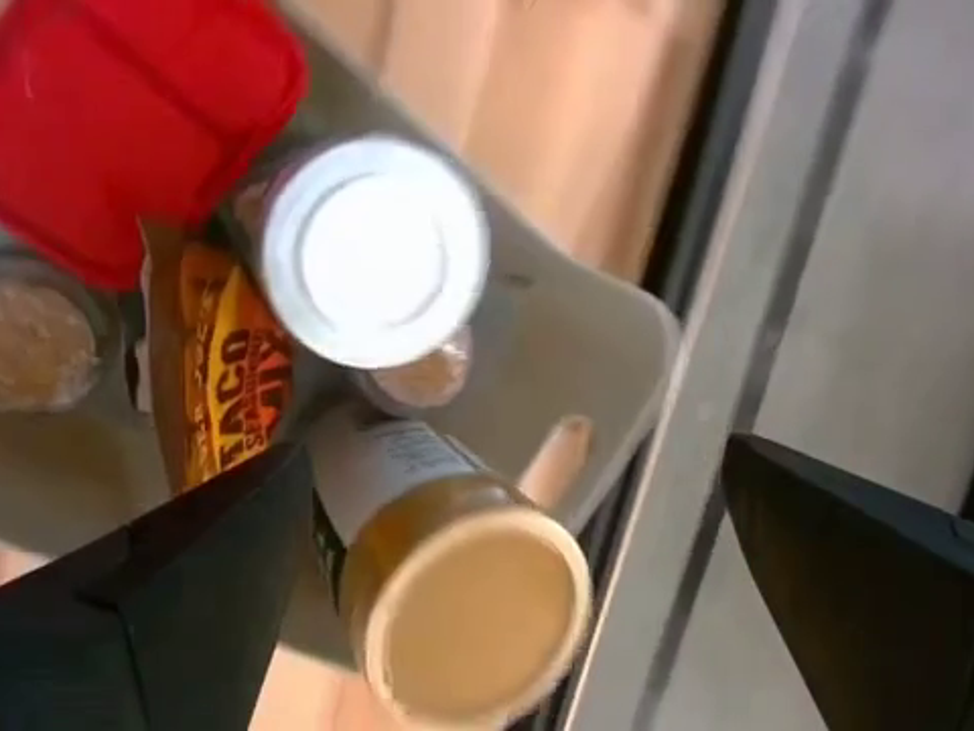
Is a small rightward camera yaw a good way to centre the orange seasoning packet at <222, 386>?
1: no
2: yes
1
Does nudging the tan-lidded jar at <459, 591> on its right side, as the camera sees it, move it farther or closer, relative to the orange seasoning packet at <222, 386>?
1: closer
2: farther
1
